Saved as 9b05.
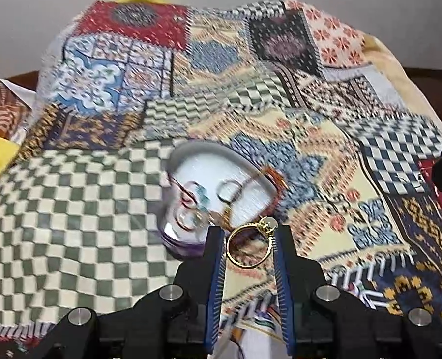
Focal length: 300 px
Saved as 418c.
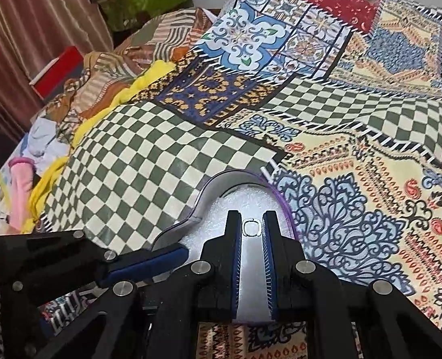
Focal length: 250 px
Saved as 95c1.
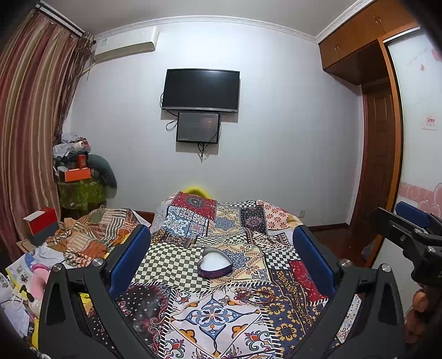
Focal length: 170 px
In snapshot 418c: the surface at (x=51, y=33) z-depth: 116.6 cm
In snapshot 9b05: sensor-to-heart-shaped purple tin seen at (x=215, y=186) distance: 26.1 cm
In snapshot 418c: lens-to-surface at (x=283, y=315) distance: 6.8 cm
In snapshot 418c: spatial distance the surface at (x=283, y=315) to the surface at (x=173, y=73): 31.6 cm
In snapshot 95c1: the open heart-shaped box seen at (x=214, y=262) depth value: 45.5 cm
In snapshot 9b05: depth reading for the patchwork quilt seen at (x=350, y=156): 27.8 cm
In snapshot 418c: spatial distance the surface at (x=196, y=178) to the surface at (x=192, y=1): 171.4 cm
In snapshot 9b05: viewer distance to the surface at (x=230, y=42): 62.7 cm
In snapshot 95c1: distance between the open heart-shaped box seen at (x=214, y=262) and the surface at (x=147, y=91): 172.0 cm
